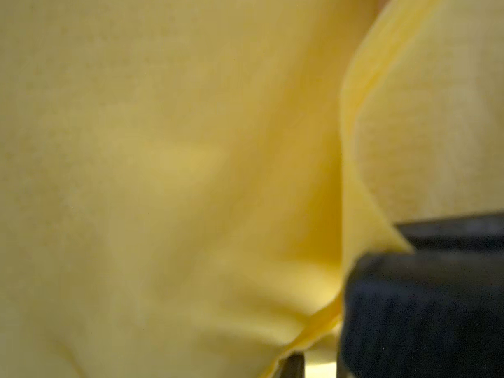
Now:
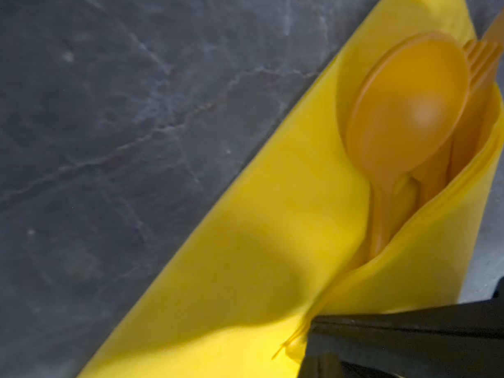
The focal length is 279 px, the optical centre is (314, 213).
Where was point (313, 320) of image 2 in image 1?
moved
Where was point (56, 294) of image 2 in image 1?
out of view
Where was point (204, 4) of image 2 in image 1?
out of view
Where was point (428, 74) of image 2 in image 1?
out of view
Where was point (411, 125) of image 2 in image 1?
out of view
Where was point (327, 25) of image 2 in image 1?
out of view
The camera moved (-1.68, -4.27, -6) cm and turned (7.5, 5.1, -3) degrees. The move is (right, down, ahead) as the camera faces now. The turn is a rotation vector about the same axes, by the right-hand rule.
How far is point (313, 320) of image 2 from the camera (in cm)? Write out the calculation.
In image 1: it moved, so can't triangulate
Depth ≈ 11.5 cm
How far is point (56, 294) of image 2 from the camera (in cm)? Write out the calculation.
In image 1: out of view, so can't triangulate
Depth ≈ 7.4 cm
